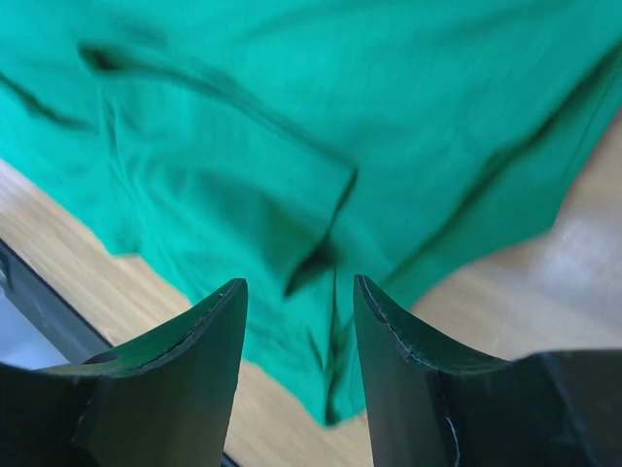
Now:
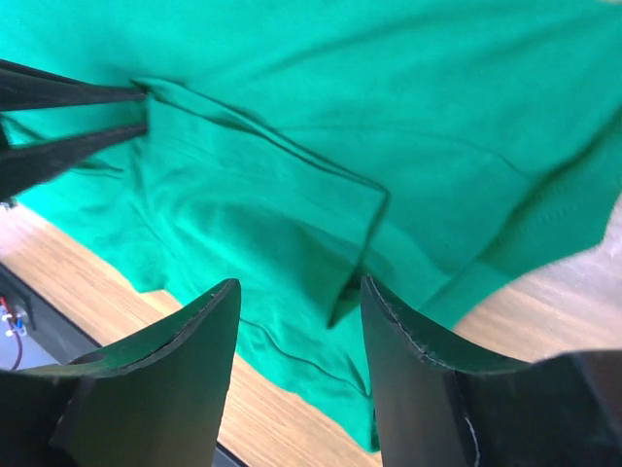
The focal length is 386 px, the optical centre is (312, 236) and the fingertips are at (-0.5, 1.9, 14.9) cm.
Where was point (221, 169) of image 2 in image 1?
[194, 135]
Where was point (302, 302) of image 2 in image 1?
[263, 269]
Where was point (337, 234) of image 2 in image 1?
[304, 208]
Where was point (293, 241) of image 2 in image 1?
[260, 212]
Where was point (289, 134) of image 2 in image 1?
[263, 104]
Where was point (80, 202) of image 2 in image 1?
[61, 163]
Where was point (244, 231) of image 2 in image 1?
[214, 198]
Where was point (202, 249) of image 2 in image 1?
[174, 215]
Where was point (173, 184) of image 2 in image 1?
[147, 147]
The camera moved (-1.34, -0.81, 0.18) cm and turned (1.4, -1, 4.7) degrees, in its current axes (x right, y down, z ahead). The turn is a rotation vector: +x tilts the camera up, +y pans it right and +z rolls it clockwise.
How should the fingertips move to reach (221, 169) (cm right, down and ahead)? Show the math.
Match in image 1: (194, 135)
Lens distortion: small
With the camera's turn undone = (194, 135) rotated by (-1.4, 1, -4.7) degrees = (195, 155)
Parallax in x = 195 − 221 = -26 px
Pixels from centre = 195 − 312 = -117 px
Depth = (focal length × move right − pixels from centre × move ahead) ÷ parallax = (386 × (-1.34) − (-117) × 0.18) ÷ (-26) = (-517.24 − (-21.06)) ÷ (-26) = -496.18 ÷ (-26) = 19.1 cm
Right of the camera = (x − centre x) × depth ÷ focal length = (221 − 312) × 19.1 ÷ 386 = -4.5 cm
Down from the camera = (y − centre y) × depth ÷ focal length = (169 − 236) × 19.1 ÷ 386 = -3.3 cm
From the fingertips = (right, down, depth) − fingertips = (-4.5, -3.3, 19.1) − (-0.5, 1.9, 14.9) = (-4.0, -5.2, 4.2) cm
Would the fingertips close on that exact spot? no
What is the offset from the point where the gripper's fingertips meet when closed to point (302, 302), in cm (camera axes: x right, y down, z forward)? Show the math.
Match in image 1: (263, 269)
Lens distortion: small
With the camera's turn undone = (263, 269) rotated by (-1.4, 1, -4.7) degrees = (273, 282)
Parallax in x = 273 − 302 = -29 px
Pixels from centre = 273 − 312 = -39 px
Depth = (focal length × move right − pixels from centre × move ahead) ÷ parallax = (386 × (-1.34) − (-39) × 0.18) ÷ (-29) = (-517.24 − (-7.02)) ÷ (-29) = -510.22 ÷ (-29) = 17.6 cm
Right of the camera = (x − centre x) × depth ÷ focal length = (302 − 312) × 17.6 ÷ 386 = -0.5 cm
Down from the camera = (y − centre y) × depth ÷ focal length = (302 − 236) × 17.6 ÷ 386 = 3.0 cm
From the fingertips = (right, down, depth) − fingertips = (-0.5, 3.0, 17.6) − (-0.5, 1.9, 14.9) = (0.0, 1.1, 2.7) cm
Would the fingertips close on that exact spot? no
